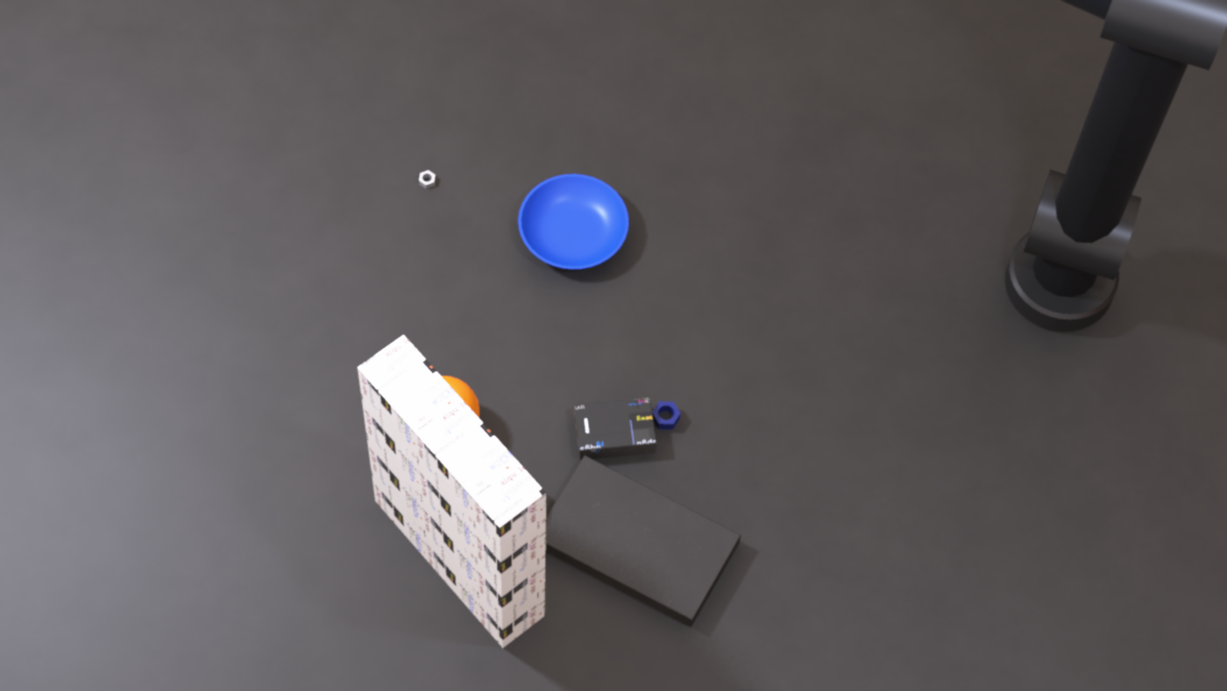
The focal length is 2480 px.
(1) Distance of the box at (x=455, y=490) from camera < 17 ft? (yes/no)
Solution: Yes.
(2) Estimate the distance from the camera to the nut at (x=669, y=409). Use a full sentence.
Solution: The distance from the camera to the nut at (x=669, y=409) is 8.4 ft.
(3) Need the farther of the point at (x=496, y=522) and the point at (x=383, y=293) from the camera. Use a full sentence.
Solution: Between the point at (x=496, y=522) and the point at (x=383, y=293), the more distant from the lens is the point at (x=383, y=293).
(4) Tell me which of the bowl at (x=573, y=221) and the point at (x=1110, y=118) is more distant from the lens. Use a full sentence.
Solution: Of the bowl at (x=573, y=221) and the point at (x=1110, y=118), the more remote from the camera is the bowl at (x=573, y=221).
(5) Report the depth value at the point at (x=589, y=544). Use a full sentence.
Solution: In camera coordinates, the point at (x=589, y=544) has a depth of 8.1 ft.
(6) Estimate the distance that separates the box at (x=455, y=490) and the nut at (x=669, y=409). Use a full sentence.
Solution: The distance separating the box at (x=455, y=490) and the nut at (x=669, y=409) is roughly 1.3 ft.
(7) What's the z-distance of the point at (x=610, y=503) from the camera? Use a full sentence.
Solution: From the viewpoint of this photo, the point at (x=610, y=503) is 8.2 ft away.
